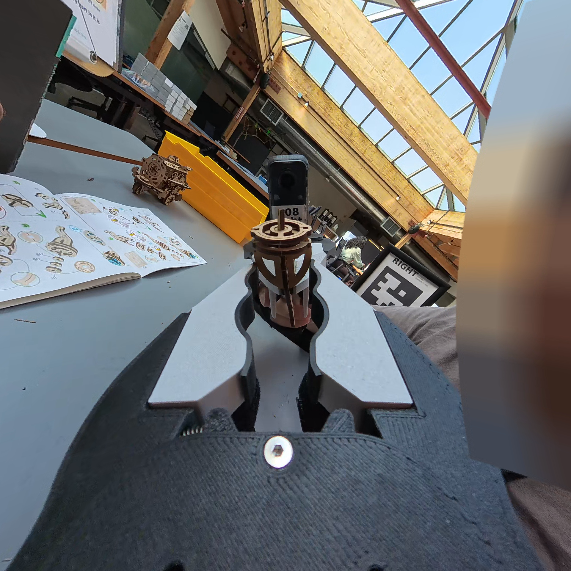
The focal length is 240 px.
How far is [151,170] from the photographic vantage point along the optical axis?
1.422ft

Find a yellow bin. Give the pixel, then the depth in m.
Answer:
(216,191), 0.576 m

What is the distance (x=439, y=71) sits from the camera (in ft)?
14.380

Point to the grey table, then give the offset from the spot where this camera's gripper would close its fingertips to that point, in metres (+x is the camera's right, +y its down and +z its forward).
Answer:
[92, 355], offset (-0.142, 0.066, 0.025)

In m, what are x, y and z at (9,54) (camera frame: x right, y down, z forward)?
(-0.220, -0.184, 0.191)

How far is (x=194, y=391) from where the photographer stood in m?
0.066

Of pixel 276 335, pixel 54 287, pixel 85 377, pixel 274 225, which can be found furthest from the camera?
pixel 276 335

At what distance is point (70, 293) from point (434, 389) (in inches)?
10.32

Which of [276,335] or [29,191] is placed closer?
[29,191]

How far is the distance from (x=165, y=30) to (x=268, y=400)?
16.806 feet

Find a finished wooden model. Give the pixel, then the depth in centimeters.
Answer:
[160, 179], 43.7 centimeters

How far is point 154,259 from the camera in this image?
0.307 metres

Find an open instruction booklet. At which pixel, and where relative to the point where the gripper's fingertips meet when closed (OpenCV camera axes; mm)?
(77, 235), offset (-205, -36, 85)

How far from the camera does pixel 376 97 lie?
12.186 feet

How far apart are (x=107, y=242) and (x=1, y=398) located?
0.193 metres

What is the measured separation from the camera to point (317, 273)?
0.388 ft

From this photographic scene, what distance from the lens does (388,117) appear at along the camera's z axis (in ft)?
12.849

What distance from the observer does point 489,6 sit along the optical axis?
400.8cm

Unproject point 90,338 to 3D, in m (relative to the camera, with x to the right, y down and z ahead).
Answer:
(-0.151, 0.041, 0.185)

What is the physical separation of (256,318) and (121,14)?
502 mm

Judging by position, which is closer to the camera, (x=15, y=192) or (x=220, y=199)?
(x=15, y=192)
